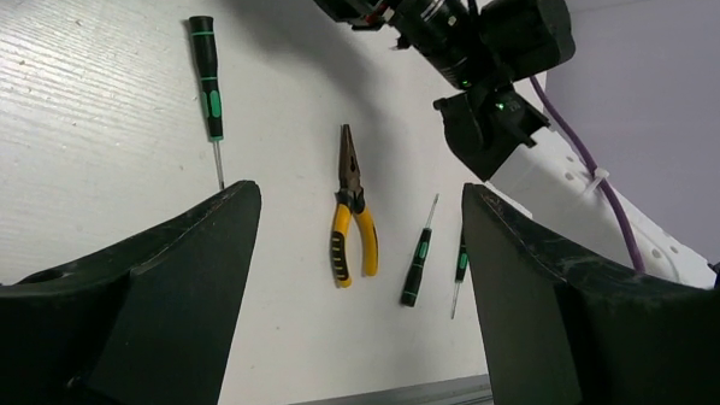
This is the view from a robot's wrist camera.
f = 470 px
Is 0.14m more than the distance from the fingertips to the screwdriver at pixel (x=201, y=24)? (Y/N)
N

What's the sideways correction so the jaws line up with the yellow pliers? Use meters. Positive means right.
-0.021

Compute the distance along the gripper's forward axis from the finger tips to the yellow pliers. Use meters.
0.179

